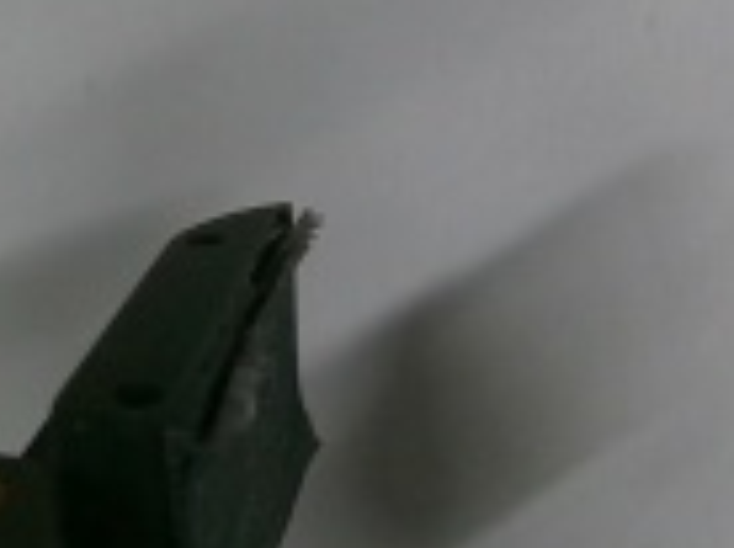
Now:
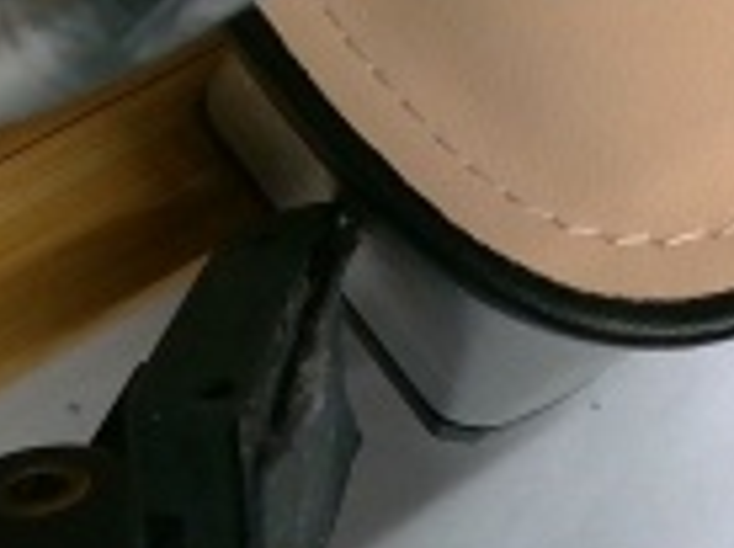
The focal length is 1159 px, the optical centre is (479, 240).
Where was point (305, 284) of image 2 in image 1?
on the gripper
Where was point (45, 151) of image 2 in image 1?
out of view
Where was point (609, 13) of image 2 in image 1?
out of view
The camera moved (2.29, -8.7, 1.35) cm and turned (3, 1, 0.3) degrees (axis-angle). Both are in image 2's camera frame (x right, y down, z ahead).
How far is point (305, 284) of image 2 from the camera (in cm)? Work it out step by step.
Match in image 1: it moves with the camera, so can't triangulate
Depth ~ 9.0 cm
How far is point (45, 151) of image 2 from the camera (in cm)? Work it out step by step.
Match in image 1: out of view, so can't triangulate
Depth ~ 12.6 cm
